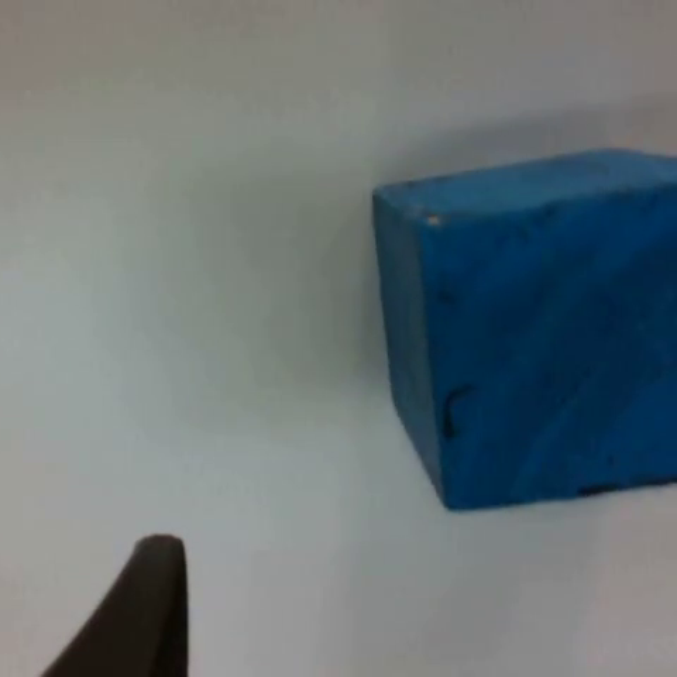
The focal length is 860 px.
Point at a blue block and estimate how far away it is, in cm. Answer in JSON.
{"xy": [528, 274], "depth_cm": 13.1}
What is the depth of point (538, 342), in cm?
13.4
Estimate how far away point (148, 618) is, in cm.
9.4
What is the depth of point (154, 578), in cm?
10.3
